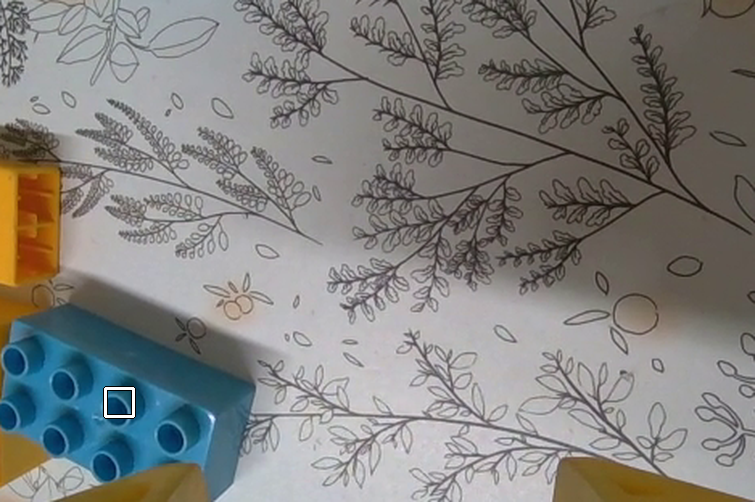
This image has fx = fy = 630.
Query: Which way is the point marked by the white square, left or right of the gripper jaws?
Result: left
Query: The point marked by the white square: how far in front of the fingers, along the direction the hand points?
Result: 2.2 inches
